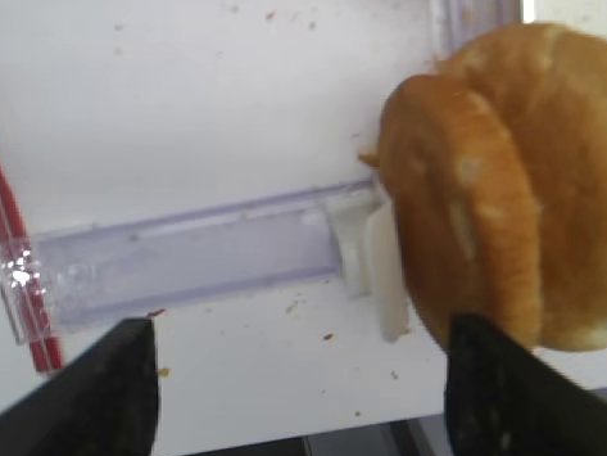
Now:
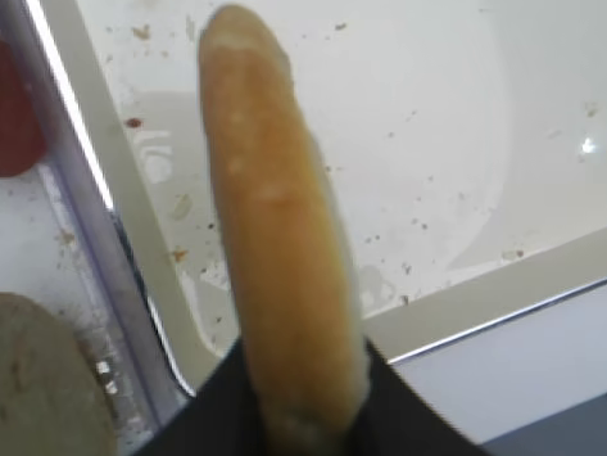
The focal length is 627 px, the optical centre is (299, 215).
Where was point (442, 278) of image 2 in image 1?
out of view
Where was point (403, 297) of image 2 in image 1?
out of view
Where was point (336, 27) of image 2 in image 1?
out of view
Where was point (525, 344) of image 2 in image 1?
out of view
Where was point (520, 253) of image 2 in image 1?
out of view
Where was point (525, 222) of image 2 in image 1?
out of view
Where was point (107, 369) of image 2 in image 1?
hidden
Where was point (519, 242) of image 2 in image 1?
out of view
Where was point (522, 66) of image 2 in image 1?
out of view
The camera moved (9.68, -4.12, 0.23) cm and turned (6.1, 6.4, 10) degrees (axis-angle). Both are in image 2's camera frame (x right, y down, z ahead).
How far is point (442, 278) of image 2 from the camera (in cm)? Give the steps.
In image 1: out of view, so can't triangulate
Depth ≈ 24.8 cm
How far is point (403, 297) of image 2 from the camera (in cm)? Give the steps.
In image 1: out of view, so can't triangulate
Depth ≈ 24.6 cm
